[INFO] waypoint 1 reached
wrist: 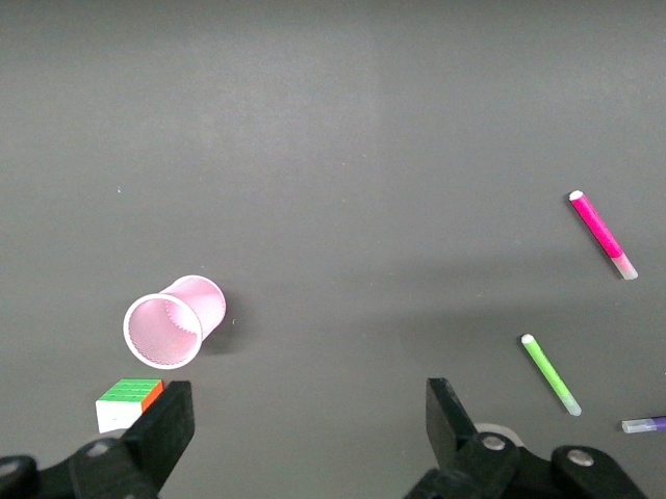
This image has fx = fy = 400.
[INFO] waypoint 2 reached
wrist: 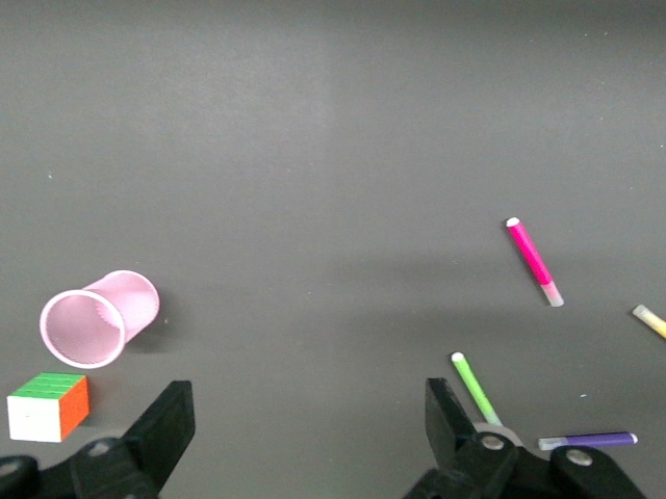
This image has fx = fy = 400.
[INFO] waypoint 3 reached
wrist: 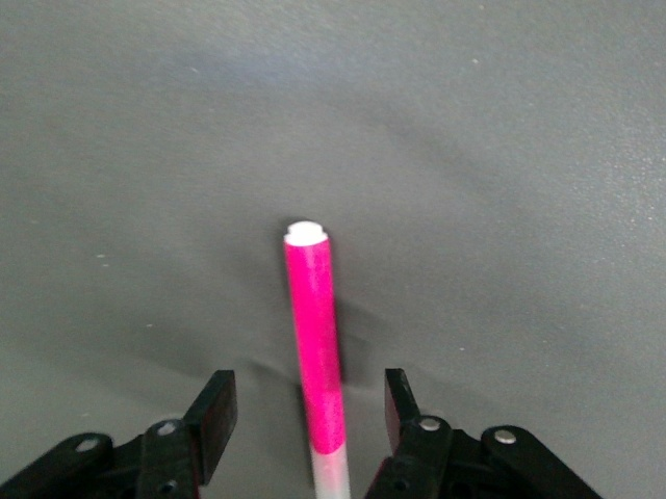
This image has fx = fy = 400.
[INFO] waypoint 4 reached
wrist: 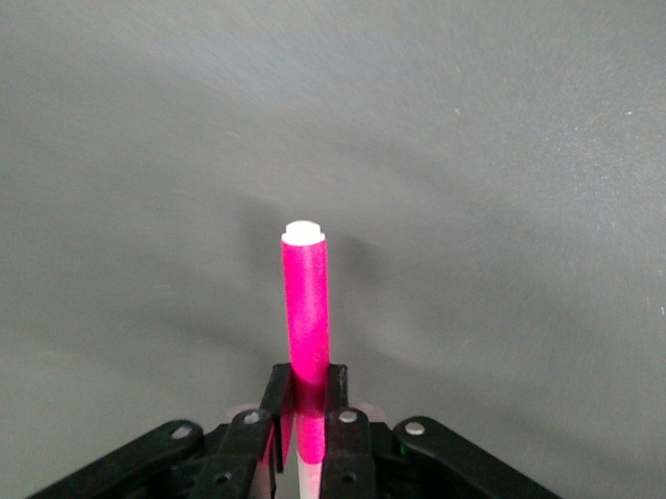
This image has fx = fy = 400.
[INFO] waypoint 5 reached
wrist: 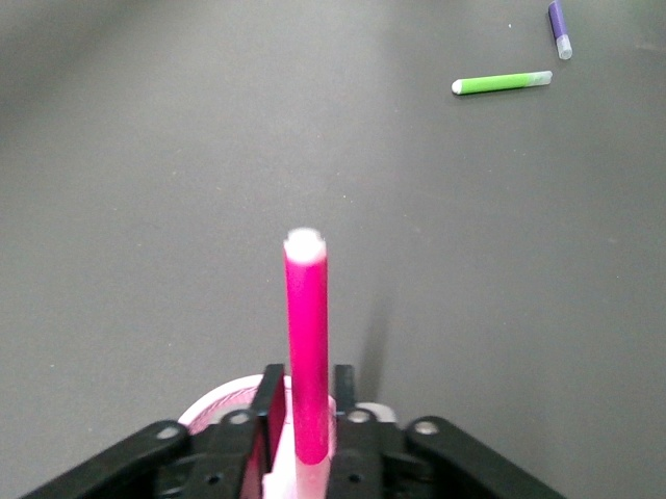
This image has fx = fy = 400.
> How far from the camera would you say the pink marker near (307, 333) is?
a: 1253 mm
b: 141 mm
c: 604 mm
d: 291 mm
b
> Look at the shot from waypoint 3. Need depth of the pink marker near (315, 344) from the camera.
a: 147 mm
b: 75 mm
a
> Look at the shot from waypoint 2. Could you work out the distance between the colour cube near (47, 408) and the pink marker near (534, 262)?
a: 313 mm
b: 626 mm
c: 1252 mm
b
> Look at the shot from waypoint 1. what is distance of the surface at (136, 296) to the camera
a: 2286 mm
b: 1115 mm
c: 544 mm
c
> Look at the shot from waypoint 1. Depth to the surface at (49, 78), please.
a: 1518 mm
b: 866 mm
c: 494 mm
c
